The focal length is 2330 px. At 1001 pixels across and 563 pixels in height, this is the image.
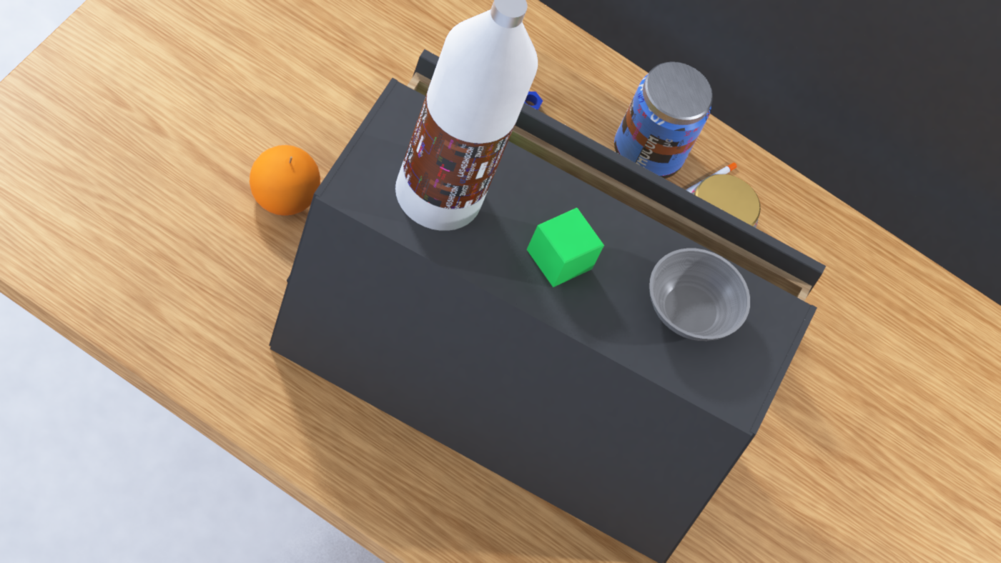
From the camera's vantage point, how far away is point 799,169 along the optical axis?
300.5 cm

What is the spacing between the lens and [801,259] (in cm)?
239.1

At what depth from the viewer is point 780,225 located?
278.5cm

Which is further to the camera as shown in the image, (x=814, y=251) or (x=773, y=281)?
(x=814, y=251)

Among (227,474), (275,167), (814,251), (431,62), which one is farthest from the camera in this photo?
(227,474)

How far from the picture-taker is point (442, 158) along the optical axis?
2198 millimetres

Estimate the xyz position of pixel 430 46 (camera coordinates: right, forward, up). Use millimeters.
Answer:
(-84, 2803, 283)

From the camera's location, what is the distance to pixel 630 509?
245.6cm

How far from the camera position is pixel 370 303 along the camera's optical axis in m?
2.382

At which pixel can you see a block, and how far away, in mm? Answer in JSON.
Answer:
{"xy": [565, 247], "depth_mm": 2262}

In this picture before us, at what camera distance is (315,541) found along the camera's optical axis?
3.426 m

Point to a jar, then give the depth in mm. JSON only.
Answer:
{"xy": [665, 118], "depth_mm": 2674}

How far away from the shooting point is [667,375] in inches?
89.42

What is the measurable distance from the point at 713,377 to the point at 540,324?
17.8 centimetres

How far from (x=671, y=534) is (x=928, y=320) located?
49.9 centimetres

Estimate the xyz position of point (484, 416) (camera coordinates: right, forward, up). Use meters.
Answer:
(-0.017, 2.448, -0.142)

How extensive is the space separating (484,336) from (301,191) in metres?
0.356

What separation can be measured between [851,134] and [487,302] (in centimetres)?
79.4

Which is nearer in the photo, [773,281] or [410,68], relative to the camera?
[773,281]
